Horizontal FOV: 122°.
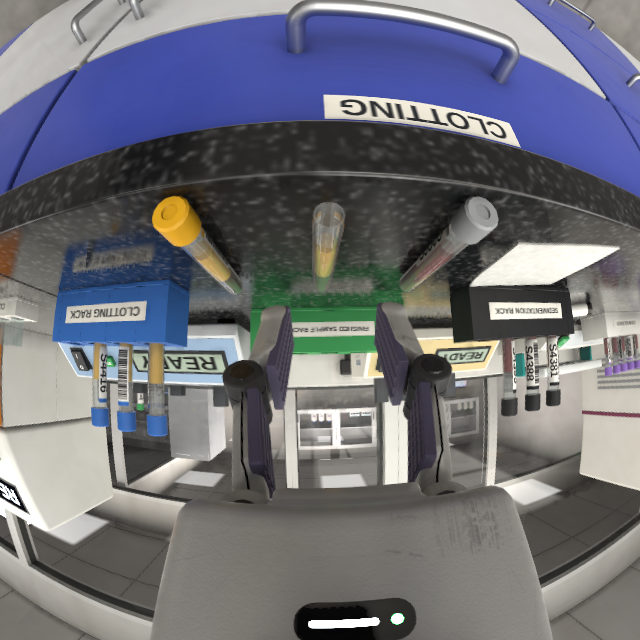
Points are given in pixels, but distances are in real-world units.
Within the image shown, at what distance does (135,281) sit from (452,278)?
0.24 metres

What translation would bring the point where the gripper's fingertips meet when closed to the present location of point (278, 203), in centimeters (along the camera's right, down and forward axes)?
(-2.3, -5.6, -2.3)

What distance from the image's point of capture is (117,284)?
0.638ft

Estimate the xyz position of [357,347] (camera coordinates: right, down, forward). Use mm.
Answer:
(37, 27, 292)

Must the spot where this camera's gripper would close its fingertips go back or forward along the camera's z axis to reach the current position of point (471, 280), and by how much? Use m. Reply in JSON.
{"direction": "forward", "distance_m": 0.079}

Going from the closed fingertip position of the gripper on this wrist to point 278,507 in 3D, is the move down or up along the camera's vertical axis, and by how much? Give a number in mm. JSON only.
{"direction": "down", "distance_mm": 26}

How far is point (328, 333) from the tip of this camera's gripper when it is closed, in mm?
157

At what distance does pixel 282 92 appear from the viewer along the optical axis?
123 mm

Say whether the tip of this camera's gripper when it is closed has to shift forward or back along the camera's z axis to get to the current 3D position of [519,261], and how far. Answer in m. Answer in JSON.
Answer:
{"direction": "forward", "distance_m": 0.031}

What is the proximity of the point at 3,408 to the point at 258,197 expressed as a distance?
0.63 m

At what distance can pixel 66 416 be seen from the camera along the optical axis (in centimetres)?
49.4

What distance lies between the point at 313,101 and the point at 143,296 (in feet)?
0.56

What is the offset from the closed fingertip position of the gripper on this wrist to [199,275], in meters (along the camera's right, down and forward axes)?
(-0.089, -0.040, 0.056)

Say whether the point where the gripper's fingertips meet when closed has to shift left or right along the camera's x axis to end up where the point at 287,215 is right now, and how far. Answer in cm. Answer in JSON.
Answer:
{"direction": "left", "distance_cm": 2.1}

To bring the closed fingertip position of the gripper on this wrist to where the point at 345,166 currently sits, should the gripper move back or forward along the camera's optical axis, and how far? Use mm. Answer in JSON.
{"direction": "back", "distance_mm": 41}

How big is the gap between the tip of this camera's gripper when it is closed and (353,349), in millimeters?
159

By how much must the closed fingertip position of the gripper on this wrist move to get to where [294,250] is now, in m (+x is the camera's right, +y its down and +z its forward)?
(-0.021, -0.048, 0.024)

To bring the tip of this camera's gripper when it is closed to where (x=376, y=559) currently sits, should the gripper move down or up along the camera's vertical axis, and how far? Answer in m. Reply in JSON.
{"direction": "down", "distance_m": 0.031}

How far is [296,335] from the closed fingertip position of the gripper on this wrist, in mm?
159

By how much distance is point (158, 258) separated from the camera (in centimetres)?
15.7
